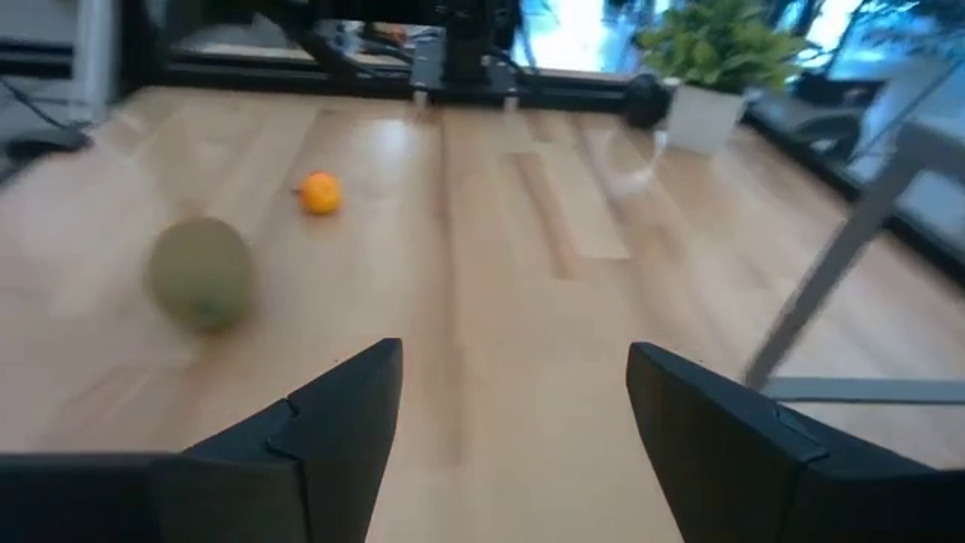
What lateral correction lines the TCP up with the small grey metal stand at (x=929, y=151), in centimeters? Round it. 15 right
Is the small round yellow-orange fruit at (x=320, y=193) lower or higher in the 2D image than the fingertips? higher
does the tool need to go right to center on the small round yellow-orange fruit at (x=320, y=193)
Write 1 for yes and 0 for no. 0
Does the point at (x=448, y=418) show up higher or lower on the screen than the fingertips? lower
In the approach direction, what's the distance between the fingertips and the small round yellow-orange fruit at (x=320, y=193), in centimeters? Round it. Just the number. 26
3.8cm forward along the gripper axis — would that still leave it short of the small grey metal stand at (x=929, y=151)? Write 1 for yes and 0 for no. 1
